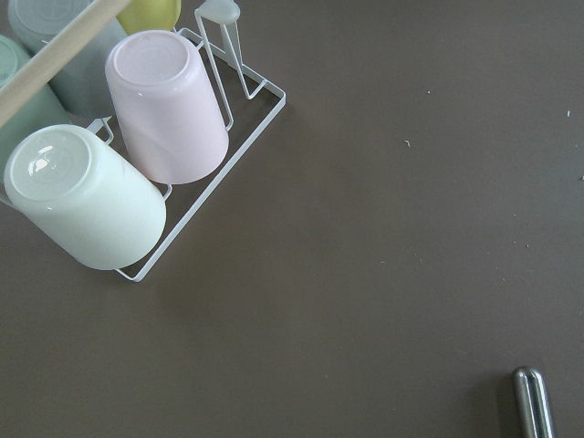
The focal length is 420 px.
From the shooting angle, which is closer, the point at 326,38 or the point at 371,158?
the point at 371,158

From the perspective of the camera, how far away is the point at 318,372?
36.4cm

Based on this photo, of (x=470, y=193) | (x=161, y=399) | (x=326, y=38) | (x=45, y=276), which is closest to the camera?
(x=161, y=399)

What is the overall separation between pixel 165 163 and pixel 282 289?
156mm

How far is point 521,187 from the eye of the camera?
0.416 m

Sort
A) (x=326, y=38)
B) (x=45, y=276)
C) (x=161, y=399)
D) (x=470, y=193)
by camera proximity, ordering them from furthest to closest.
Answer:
(x=326, y=38), (x=470, y=193), (x=45, y=276), (x=161, y=399)

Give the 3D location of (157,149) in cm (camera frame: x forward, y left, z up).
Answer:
(28.0, 8.9, 4.8)

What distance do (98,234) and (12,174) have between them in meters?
0.055

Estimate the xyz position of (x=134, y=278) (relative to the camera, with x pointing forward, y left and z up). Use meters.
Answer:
(0.370, 0.138, -0.050)

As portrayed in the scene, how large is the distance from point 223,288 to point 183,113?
17.2 centimetres

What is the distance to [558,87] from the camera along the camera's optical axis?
1.471 feet

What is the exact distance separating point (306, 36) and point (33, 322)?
0.383 m

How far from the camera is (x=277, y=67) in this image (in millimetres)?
443

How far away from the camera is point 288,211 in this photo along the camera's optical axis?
401 mm

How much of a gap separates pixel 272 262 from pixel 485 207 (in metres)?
0.212

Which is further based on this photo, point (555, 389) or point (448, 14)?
point (448, 14)

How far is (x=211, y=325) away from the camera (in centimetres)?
37.1

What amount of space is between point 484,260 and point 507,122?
149 mm

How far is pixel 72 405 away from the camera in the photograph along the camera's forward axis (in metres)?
0.349

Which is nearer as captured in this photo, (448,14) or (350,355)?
(350,355)

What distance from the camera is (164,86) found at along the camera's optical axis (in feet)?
0.819

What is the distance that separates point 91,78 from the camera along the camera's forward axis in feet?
0.959

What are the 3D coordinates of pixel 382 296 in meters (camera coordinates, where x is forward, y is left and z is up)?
(0.383, -0.081, -0.067)
